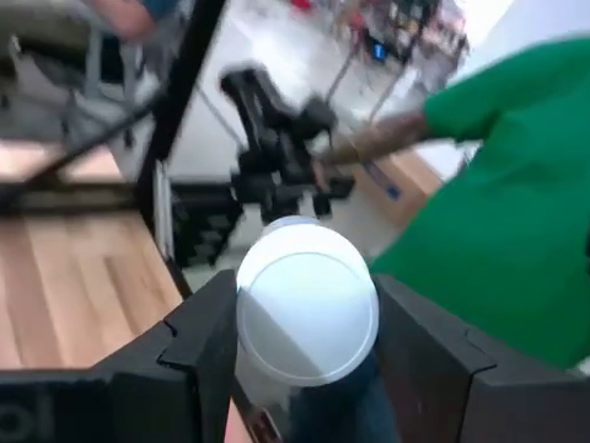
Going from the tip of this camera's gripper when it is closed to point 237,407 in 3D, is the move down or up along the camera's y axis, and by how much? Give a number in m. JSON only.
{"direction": "down", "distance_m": 0.229}

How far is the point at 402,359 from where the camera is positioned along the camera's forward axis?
8.5 centimetres

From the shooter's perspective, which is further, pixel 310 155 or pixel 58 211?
pixel 310 155

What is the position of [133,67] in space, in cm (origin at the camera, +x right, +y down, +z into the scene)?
(-74.9, -71.4, 179.9)

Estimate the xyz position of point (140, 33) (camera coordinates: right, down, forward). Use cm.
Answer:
(-65.8, -79.8, 165.6)

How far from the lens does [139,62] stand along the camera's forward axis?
179.9cm

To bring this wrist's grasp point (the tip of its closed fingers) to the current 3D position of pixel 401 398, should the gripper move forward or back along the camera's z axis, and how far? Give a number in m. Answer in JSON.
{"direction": "back", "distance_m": 0.024}

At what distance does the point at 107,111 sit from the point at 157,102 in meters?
1.575

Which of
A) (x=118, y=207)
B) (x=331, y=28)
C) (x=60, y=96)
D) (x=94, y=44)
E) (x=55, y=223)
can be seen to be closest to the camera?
(x=55, y=223)

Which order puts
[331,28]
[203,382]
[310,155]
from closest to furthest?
[203,382] < [310,155] < [331,28]

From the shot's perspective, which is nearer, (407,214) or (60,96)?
(60,96)

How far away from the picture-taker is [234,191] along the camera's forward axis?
0.871 meters

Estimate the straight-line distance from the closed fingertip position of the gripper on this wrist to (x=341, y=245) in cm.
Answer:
1.9

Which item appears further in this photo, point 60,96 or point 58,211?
point 60,96

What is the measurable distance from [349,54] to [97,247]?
475.4 cm

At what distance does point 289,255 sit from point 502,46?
11.133ft

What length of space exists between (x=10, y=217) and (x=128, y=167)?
226mm

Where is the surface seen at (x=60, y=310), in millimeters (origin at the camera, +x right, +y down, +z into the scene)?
(-308, 117, 503)

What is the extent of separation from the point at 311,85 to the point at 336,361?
4273mm

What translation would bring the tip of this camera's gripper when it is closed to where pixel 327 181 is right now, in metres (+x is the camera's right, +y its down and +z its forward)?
(0.055, -0.093, 0.628)

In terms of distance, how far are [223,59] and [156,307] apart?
3.404 meters

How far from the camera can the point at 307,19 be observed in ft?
17.162

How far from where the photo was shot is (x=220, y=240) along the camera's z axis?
0.894 meters

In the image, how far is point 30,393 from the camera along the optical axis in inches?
1.32

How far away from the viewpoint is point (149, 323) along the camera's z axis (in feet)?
1.824

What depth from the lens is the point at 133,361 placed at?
59 mm

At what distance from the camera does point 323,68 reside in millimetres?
4589
